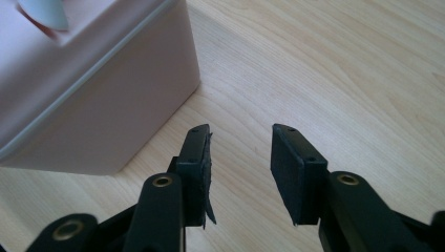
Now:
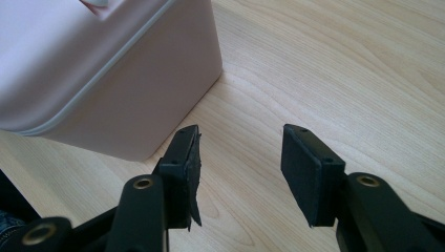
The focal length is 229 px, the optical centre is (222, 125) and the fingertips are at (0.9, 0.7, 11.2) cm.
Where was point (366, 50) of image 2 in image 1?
[342, 72]
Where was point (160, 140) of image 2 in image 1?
[131, 153]
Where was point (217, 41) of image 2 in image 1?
[195, 53]
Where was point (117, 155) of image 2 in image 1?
[85, 172]
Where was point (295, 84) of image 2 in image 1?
[272, 101]
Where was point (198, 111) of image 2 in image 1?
[173, 124]
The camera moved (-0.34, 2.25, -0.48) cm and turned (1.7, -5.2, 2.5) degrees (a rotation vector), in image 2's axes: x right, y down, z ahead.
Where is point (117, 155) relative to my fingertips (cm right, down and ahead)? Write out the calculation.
In image 1: (85, 172)
Lens distortion: small
Corrected for the turn = (85, 172) rotated by (-1.7, 5.2, -2.5) degrees = (113, 182)
Disparity in y = 182 - 155 = 27 px
Pixels from centre = 182 - 125 = 57 px
Depth = (focal length × move down - pixels from centre × move ahead) / disparity = (229 × 2.25 - 57 × (-0.48)) / 27 = (515.25 - (-27.36)) / 27 = 542.61 / 27 = 20.1 cm
Right of the camera = (x - centre x) × depth / focal length = (117 - 222) × 20.1 / 229 = -9.2 cm
Down from the camera = (y - centre y) × depth / focal length = (155 - 125) × 20.1 / 229 = 2.6 cm
Offset = (right, down, depth) - fingertips = (-9.2, 2.6, 20.1) - (0.9, 0.7, 11.2) = (-10.1, 1.9, 8.9) cm
Between the fingers? no
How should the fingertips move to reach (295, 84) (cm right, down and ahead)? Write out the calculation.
In image 1: (272, 101)
Lens distortion: small
Corrected for the turn = (272, 101) rotated by (-1.7, 5.2, -2.5) degrees = (293, 105)
Disparity in y = 105 - 84 = 21 px
Pixels from centre = 105 - 125 = -20 px
Depth = (focal length × move down - pixels from centre × move ahead) / disparity = (229 × 2.25 - (-20) × (-0.48)) / 21 = (515.25 - 9.6) / 21 = 505.65 / 21 = 24.1 cm
Right of the camera = (x - centre x) × depth / focal length = (295 - 222) × 24.1 / 229 = 7.7 cm
Down from the camera = (y - centre y) × depth / focal length = (84 - 125) × 24.1 / 229 = -4.3 cm
Offset = (right, down, depth) - fingertips = (7.7, -4.3, 24.1) - (0.9, 0.7, 11.2) = (6.8, -5.0, 12.9) cm
Between the fingers? no
